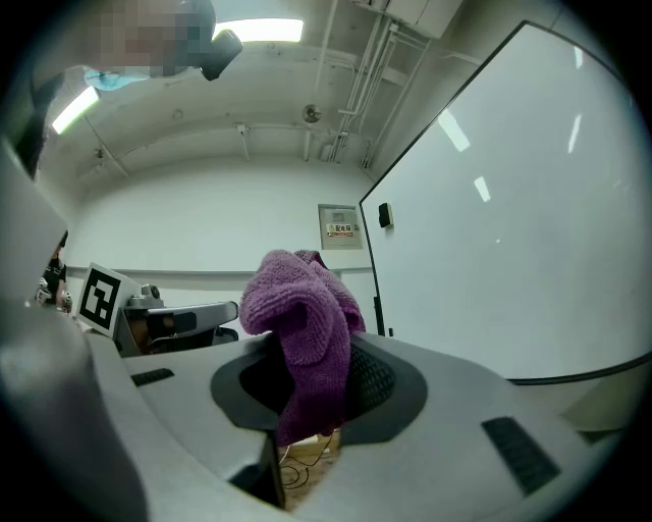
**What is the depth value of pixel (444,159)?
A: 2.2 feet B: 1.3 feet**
B

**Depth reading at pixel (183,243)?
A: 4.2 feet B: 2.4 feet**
A

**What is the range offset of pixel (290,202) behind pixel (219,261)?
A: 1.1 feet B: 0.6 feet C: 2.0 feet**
A

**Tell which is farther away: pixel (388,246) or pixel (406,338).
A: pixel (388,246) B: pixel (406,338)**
A

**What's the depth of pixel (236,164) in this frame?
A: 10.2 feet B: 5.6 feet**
B

